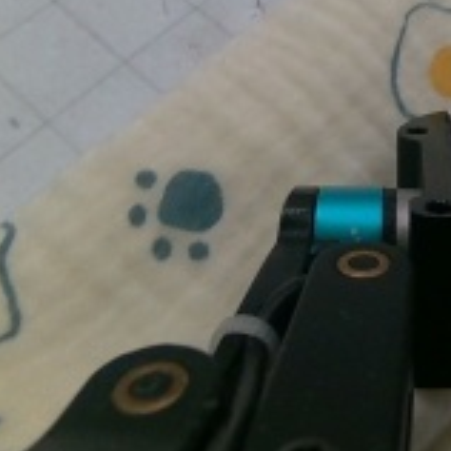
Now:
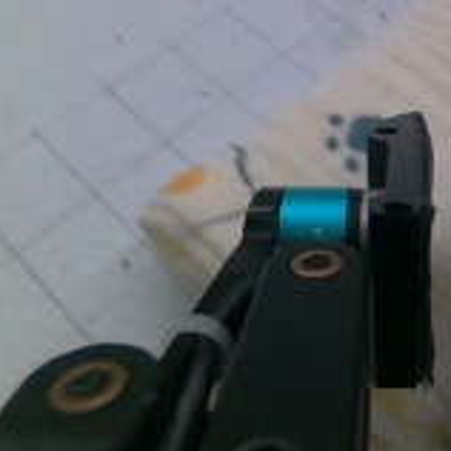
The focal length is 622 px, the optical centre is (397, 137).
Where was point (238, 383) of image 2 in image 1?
on the gripper
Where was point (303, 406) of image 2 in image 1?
on the gripper
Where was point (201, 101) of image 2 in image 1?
[8, 132]
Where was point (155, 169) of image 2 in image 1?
out of view
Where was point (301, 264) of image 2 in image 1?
on the gripper
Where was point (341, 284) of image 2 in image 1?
on the gripper
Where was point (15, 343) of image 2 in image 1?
out of view
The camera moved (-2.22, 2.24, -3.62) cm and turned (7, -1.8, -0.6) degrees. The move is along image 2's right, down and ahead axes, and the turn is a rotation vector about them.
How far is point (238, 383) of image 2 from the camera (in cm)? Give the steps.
In image 1: it moves with the camera, so can't triangulate
Depth: about 5.1 cm
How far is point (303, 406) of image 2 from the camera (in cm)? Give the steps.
In image 1: it moves with the camera, so can't triangulate
Depth: about 4.9 cm
